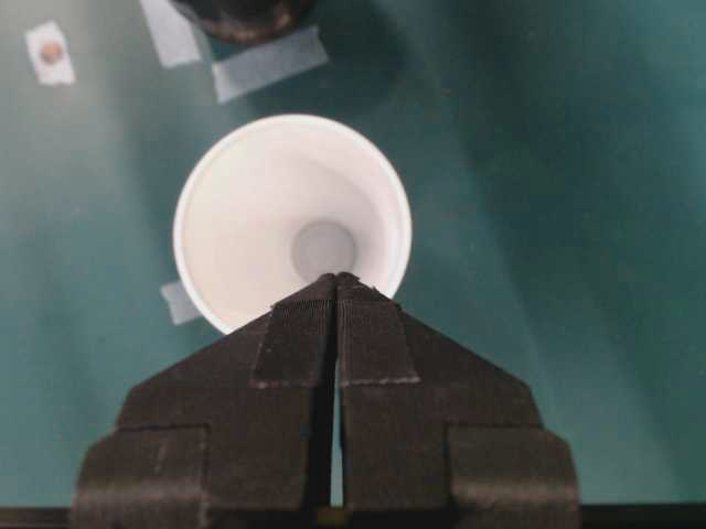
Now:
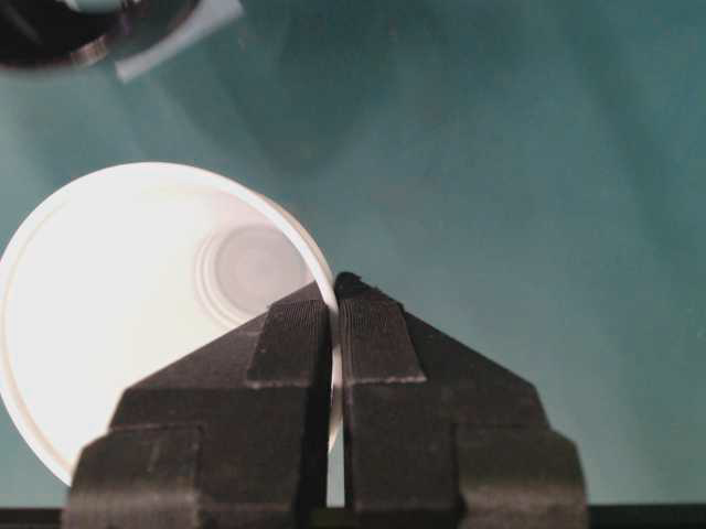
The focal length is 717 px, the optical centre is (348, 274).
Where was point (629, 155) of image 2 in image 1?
[646, 199]
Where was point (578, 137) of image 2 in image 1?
[602, 178]
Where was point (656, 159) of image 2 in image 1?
[671, 204]
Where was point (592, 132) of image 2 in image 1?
[615, 175]
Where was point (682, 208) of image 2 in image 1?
[693, 251]
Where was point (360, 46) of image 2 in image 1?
[420, 84]
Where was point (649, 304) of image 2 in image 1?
[662, 338]
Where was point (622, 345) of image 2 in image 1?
[636, 375]
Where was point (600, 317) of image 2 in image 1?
[616, 346]
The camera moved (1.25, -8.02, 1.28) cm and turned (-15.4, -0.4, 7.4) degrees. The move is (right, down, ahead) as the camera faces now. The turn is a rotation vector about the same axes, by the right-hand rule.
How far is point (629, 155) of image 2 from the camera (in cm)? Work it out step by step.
Match in image 1: (646, 199)
Lens distortion: small
Corrected for the turn = (646, 199) rotated by (15.4, 0.4, -7.4) degrees = (649, -49)
Parallax in y = -49 − 155 = -204 px
Pixels from centre = -49 − 274 = -323 px
Depth = (focal length × move down − pixels from centre × move ahead) ÷ parallax = (717 × (-8.02) − (-323) × 1.28) ÷ (-204) = (-5750.34 − (-413.44)) ÷ (-204) = -5336.9 ÷ (-204) = 26.2 cm
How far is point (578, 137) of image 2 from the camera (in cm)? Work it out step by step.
Match in image 1: (602, 178)
Lens distortion: small
Corrected for the turn = (602, 178) rotated by (15.4, 0.4, -7.4) degrees = (600, -67)
Parallax in y = -67 − 137 = -204 px
Pixels from centre = -67 − 274 = -341 px
Depth = (focal length × move down − pixels from centre × move ahead) ÷ parallax = (717 × (-8.02) − (-341) × 1.28) ÷ (-204) = (-5750.34 − (-436.48)) ÷ (-204) = -5313.86 ÷ (-204) = 26.0 cm
